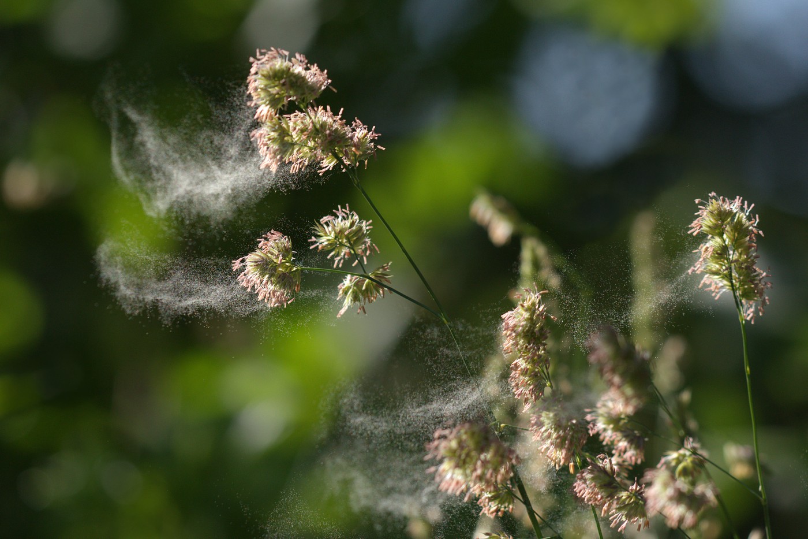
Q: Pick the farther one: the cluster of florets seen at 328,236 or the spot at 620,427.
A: The cluster of florets seen at 328,236.
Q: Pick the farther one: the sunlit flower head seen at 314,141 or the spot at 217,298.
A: The spot at 217,298.
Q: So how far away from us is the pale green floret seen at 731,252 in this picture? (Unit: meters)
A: 0.124 m.
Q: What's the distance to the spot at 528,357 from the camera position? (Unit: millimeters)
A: 122 mm.
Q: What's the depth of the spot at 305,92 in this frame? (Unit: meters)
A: 0.132 m.
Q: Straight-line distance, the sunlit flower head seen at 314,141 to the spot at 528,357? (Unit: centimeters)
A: 5.0 cm.
